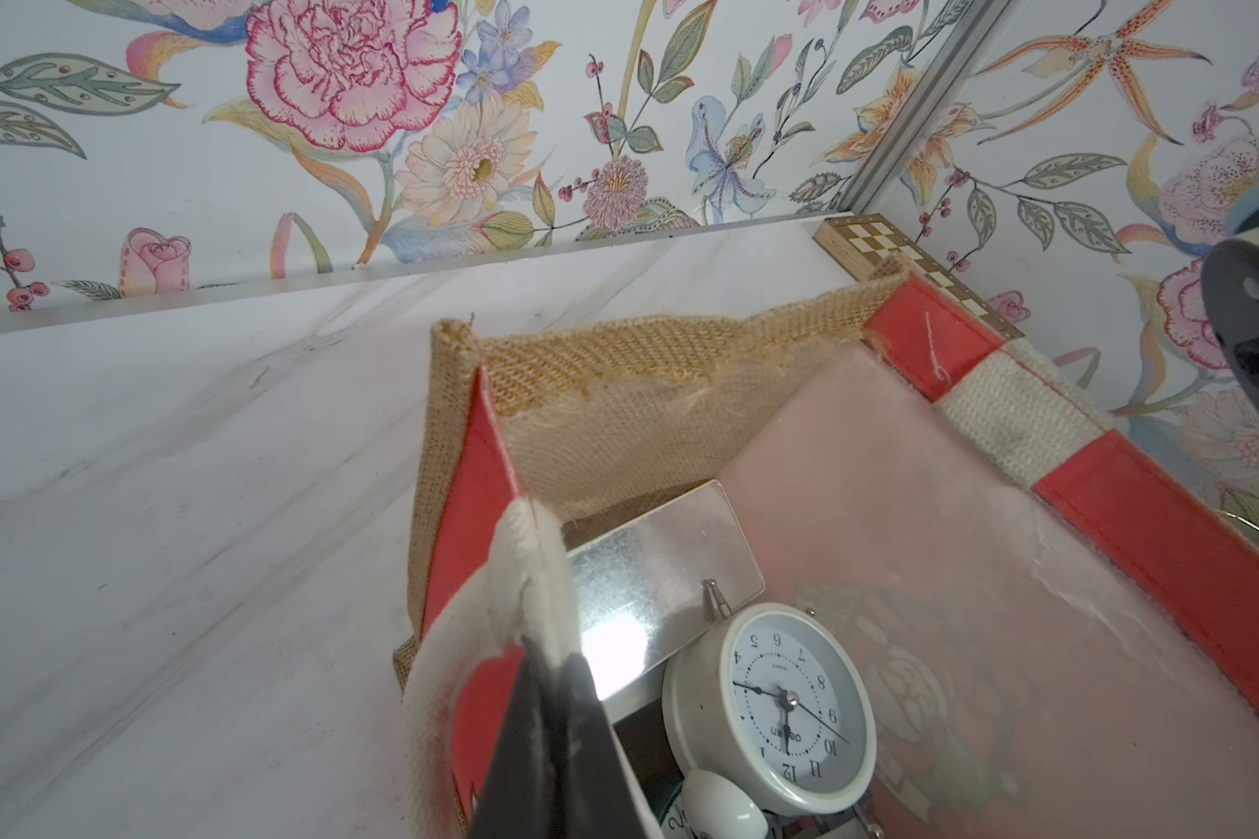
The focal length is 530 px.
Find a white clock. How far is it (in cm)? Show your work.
Location: (765, 697)
Opposite edges: (680, 766), (859, 677)
Span in pixels = √((859 − 680)² + (766 − 677)²) = 200 px
Physical span ≈ 8.4 cm
Depth = focal length × physical span ÷ span in pixels = 530 × 8.4 ÷ 200 = 22.3 cm
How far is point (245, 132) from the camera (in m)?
0.39
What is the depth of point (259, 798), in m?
0.24
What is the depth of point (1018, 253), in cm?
69.9
